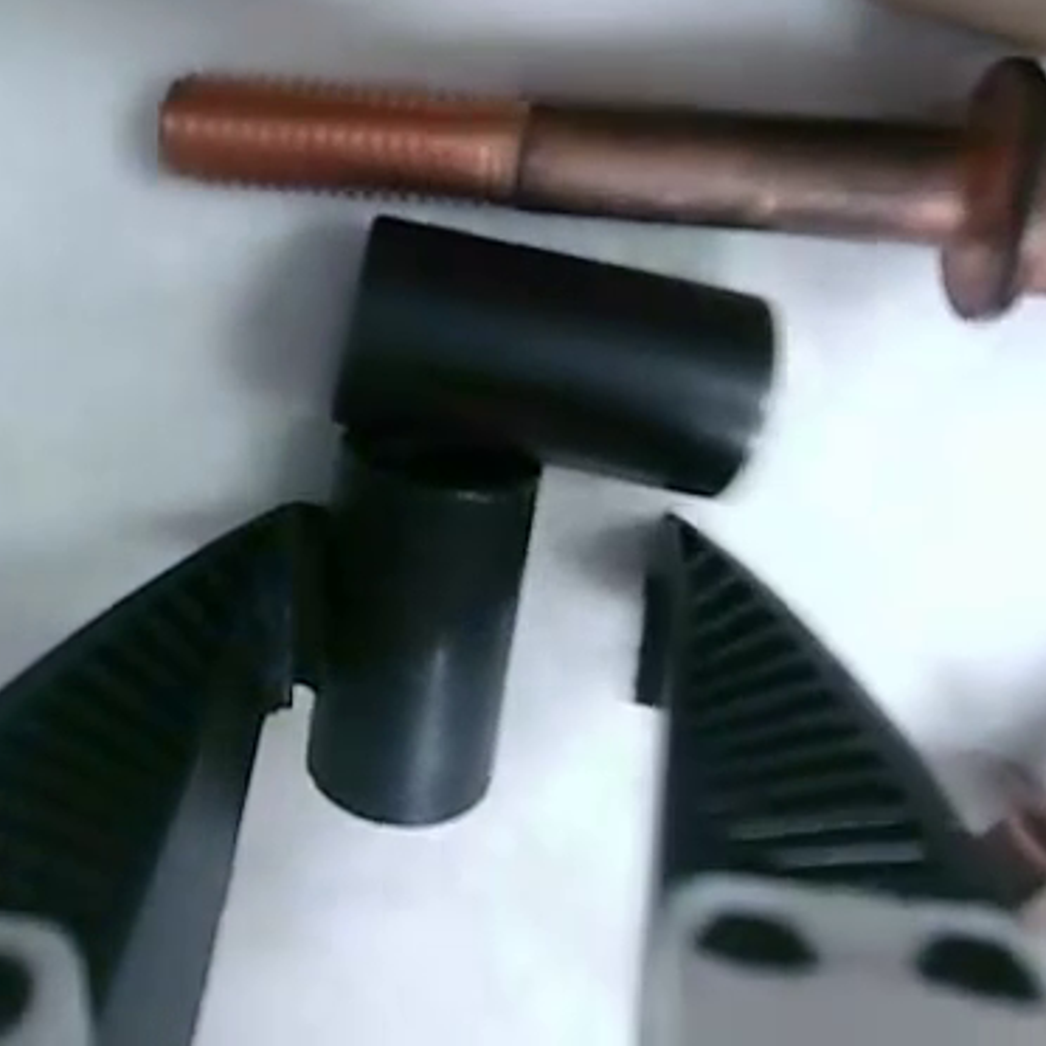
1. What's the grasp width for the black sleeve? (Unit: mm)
20
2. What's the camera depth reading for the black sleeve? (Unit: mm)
128
